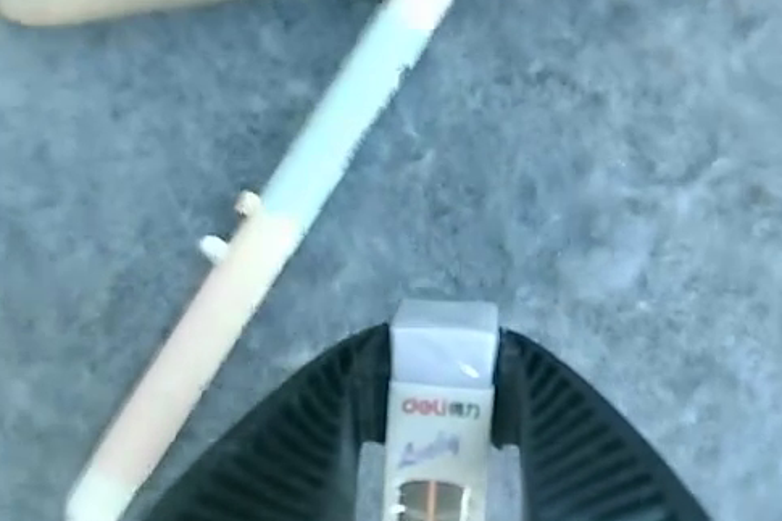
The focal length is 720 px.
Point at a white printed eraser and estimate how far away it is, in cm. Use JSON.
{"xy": [445, 412], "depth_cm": 11.5}
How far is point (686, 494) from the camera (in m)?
0.09
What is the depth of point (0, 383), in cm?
16.2
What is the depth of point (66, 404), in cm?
16.3
